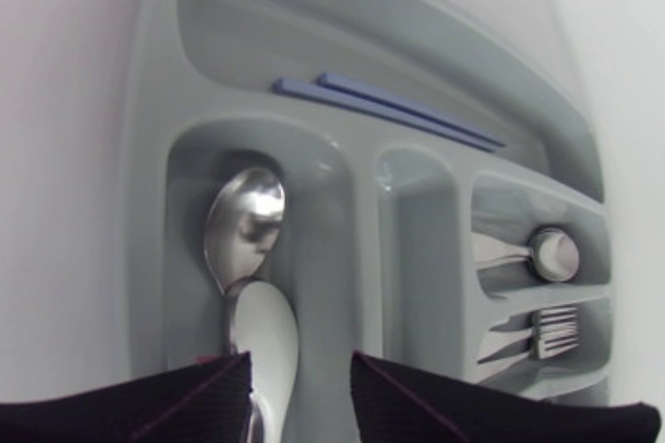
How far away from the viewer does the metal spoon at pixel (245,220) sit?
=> 13 centimetres
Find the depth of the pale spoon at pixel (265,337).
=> 13 centimetres
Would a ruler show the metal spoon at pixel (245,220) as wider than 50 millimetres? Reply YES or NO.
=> NO
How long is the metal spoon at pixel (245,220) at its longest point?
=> 4 centimetres
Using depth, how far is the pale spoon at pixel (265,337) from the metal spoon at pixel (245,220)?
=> 4 centimetres
